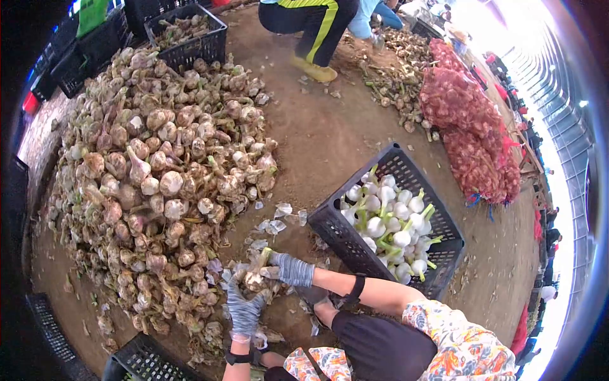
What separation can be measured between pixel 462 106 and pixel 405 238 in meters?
0.728

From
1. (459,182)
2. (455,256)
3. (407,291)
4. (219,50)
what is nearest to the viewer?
(407,291)

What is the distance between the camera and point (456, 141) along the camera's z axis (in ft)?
2.599

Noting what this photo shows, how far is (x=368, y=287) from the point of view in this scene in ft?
1.175

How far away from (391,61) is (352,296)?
4.810 feet

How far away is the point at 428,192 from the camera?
1.673 ft

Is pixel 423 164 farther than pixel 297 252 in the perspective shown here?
Yes

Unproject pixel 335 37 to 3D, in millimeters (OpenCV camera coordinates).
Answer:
(126, -627, 593)

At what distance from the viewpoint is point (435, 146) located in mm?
875

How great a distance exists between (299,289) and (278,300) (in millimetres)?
82

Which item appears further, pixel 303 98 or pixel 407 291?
pixel 303 98

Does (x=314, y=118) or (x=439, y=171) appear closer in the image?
(x=314, y=118)

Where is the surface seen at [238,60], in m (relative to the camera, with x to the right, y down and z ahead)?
(-0.332, -0.673, 0.780)

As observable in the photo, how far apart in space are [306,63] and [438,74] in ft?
2.261

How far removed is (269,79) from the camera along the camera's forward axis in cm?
79.3

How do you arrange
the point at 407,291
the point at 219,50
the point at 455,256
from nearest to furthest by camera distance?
the point at 407,291
the point at 455,256
the point at 219,50

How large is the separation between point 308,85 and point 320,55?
156 mm

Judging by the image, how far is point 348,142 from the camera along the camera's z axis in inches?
29.13

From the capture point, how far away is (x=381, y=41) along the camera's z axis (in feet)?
2.526

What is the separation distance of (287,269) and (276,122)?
0.543 m

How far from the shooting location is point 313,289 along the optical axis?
516 mm

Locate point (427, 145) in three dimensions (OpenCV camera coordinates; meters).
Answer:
(0.655, -0.256, 0.860)

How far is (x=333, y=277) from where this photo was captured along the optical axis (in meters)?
0.376
